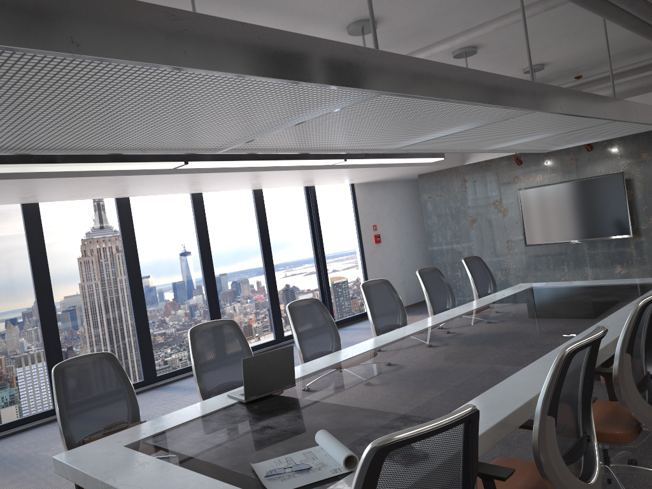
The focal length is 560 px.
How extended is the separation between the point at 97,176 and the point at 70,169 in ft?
3.66

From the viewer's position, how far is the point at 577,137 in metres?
5.92

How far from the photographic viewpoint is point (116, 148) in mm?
3012

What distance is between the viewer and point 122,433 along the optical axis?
126 inches

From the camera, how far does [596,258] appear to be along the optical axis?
860 centimetres

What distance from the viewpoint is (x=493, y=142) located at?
527 cm

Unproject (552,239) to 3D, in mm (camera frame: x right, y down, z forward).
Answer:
(3578, -75, 8901)

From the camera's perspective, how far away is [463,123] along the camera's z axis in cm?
391

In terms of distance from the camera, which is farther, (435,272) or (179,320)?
(179,320)

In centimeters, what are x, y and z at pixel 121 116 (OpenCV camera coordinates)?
(-86, -54, 236)

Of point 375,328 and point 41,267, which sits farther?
point 41,267

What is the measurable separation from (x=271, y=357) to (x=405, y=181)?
8803 millimetres

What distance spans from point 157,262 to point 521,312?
4.92 m

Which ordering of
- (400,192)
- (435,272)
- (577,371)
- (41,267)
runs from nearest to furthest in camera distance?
(577,371) → (435,272) → (41,267) → (400,192)

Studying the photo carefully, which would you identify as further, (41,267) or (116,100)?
(41,267)

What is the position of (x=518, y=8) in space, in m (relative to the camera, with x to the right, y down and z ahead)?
(1.49, -1.82, 4.37)

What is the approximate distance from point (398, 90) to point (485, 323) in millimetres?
2766

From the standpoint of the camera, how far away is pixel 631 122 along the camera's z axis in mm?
5146

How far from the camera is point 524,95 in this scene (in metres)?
3.57

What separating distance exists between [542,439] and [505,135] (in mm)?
3312

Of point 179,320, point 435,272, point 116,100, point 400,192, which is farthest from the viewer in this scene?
point 400,192

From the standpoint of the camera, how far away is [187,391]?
7.04 m

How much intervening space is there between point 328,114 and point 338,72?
0.62m
